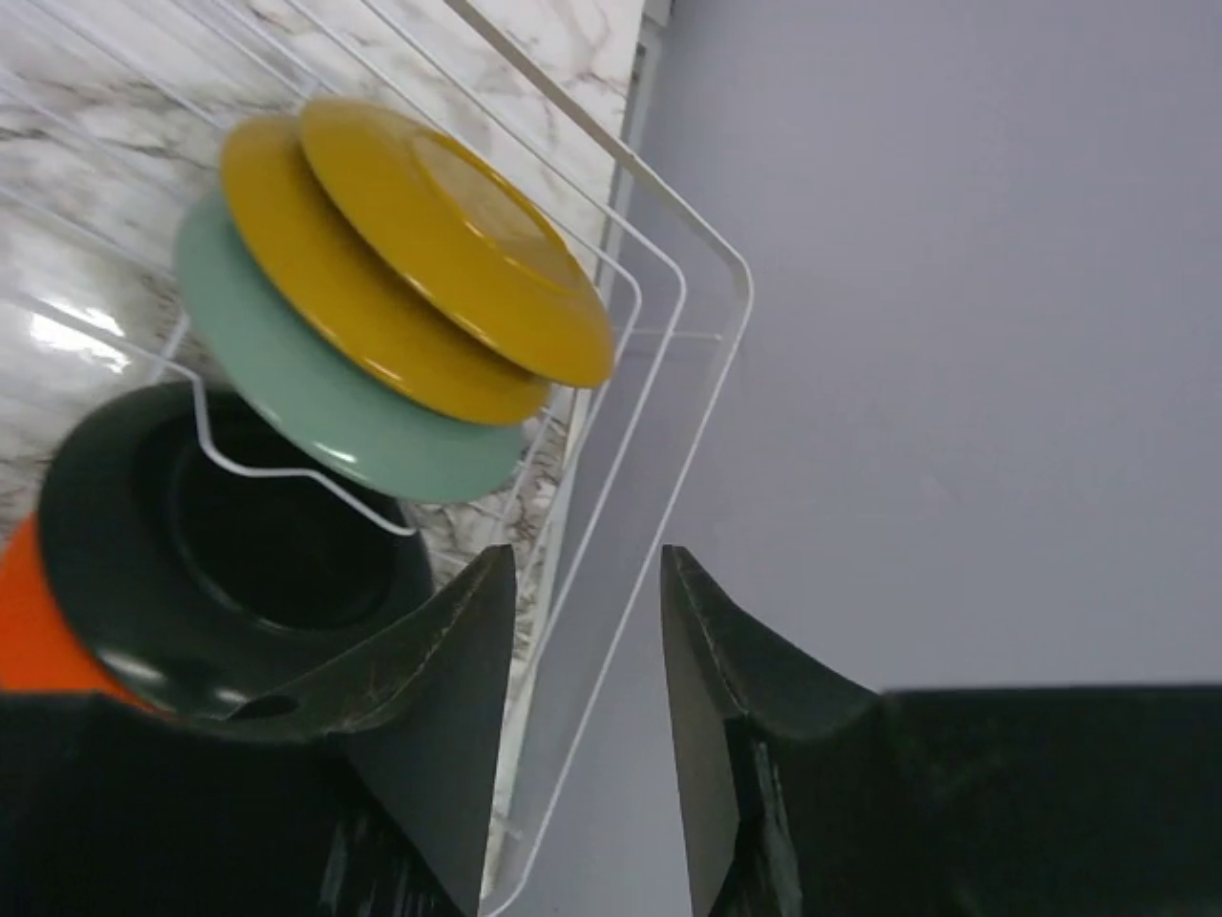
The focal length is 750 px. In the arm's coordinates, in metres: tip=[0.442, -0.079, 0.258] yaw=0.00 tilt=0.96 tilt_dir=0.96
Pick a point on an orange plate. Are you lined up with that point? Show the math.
Orange plate: pixel (44, 660)
Going straight down, the gripper lands at: (372, 492)
Offset right in the picture ≈ -0.086 m
Offset up in the picture ≈ -0.041 m
Picture right, in the arm's axes = (cos(yaw), sin(yaw)) = (cos(0.00), sin(0.00)) = (1.000, 0.000)
Picture up, in the arm's axes = (-sin(yaw), cos(yaw)) = (0.000, 1.000)
Move = offset right · picture right + offset up · picture up = -0.086 · (1.000, 0.000) + (-0.041) · (0.000, 1.000) = (-0.086, -0.041) m
New position = tip + move = (0.442, -0.079) + (-0.086, -0.041) = (0.356, -0.120) m
Length of the move = √((-0.086)² + (-0.041)²) = 0.095 m
Lined up (within 0.02 m)? 0.095 ≥ 0.02, so no
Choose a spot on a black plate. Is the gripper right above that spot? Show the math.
Black plate: pixel (214, 583)
Going straight down, the gripper lands at: (372, 492)
Offset right in the picture ≈ -0.040 m
Offset up in the picture ≈ -0.030 m
Picture right, in the arm's axes = (cos(yaw), sin(yaw)) = (cos(0.00), sin(0.00)) = (1.000, 0.000)
Picture up, in the arm's axes = (-sin(yaw), cos(yaw)) = (0.000, 1.000)
Move = offset right · picture right + offset up · picture up = -0.040 · (1.000, 0.000) + (-0.030) · (0.000, 1.000) = (-0.040, -0.030) m
New position = tip + move = (0.442, -0.079) + (-0.040, -0.030) = (0.402, -0.109) m
Length of the move = √((-0.040)² + (-0.030)²) = 0.050 m
Lined up (within 0.02 m)? 0.050 ≥ 0.02, so no
